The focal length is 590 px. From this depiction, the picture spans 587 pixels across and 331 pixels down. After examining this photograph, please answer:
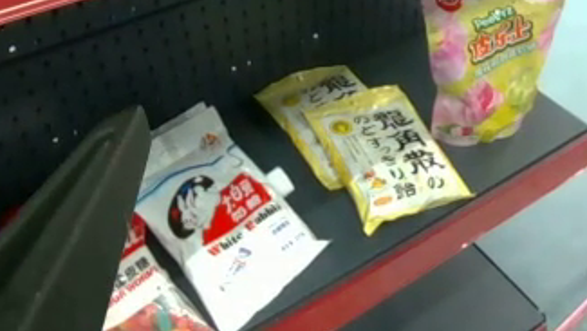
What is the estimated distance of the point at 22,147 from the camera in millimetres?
659

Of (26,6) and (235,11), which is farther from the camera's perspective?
(235,11)

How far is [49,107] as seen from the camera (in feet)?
2.125

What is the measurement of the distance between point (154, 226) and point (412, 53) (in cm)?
44.0

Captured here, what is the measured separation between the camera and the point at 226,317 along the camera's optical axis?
55.9 cm

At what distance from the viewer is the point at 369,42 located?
82.2cm

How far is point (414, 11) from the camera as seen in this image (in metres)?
0.827

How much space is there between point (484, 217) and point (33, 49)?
1.661ft

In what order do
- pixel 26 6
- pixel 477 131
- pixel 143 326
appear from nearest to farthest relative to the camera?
pixel 26 6, pixel 143 326, pixel 477 131

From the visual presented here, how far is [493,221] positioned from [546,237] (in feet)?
1.882

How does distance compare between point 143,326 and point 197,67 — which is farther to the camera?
point 197,67

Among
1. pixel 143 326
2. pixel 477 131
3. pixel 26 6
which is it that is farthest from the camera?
pixel 477 131

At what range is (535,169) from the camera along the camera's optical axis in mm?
668

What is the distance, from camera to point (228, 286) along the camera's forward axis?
567 mm

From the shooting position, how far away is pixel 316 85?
0.758 m

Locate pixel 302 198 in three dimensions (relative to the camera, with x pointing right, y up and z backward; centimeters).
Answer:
(1.1, -3.7, -65.6)

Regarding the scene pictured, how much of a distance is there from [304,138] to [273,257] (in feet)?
0.553

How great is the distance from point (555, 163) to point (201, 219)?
414mm

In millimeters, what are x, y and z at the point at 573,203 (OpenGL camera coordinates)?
(588, -81, -1194)

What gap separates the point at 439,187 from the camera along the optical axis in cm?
63.8

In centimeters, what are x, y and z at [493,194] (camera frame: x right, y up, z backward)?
(22.6, -3.3, -64.8)

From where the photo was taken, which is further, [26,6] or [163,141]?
[163,141]

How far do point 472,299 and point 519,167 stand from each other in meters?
0.365
